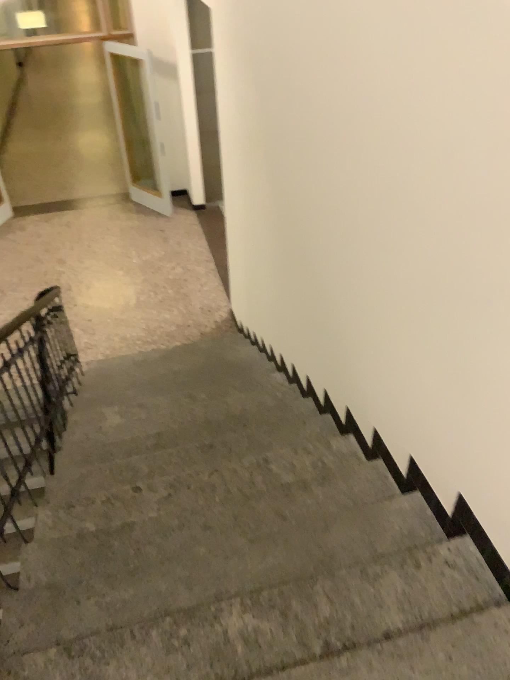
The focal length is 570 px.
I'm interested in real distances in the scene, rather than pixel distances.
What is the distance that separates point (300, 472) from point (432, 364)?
927 millimetres

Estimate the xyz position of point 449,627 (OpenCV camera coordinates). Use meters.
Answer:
(0.55, 0.84, 1.62)

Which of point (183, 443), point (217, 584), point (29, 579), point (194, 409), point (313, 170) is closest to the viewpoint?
point (217, 584)

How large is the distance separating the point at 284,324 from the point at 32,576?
2329 millimetres

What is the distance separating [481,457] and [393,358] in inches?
25.3

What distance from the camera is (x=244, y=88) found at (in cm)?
378

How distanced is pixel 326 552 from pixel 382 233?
1203 mm

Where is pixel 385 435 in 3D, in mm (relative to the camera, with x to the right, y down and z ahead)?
(596, 467, 2578)

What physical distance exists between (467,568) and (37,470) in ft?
6.95

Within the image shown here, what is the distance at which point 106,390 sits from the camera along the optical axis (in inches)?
172

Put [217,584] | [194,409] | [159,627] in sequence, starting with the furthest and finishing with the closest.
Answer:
[194,409] > [217,584] > [159,627]

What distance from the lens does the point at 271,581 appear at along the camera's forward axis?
1904mm

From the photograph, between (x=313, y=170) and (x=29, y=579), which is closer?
(x=29, y=579)

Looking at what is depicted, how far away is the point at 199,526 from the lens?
229 centimetres

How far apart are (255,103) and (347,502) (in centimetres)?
270

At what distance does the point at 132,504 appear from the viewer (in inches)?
99.9

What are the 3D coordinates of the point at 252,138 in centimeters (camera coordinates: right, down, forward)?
(-1, -136, 398)

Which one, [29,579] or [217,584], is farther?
[29,579]

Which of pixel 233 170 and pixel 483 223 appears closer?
pixel 483 223

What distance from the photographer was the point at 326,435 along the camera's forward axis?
9.55 feet

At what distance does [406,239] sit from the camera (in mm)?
2014

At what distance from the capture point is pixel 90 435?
3463 mm

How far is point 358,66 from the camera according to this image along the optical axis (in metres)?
2.07
